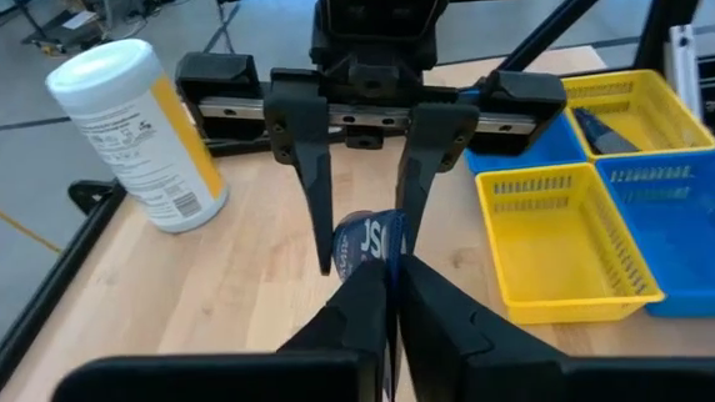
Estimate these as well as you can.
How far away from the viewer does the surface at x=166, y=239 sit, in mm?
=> 508 millimetres
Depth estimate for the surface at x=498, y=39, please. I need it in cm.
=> 248.2 centimetres
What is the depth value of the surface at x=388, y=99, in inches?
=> 7.9 inches
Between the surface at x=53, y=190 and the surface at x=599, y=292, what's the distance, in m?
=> 2.597 metres
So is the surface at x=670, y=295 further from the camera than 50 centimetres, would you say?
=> nope
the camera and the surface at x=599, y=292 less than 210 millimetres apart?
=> nope
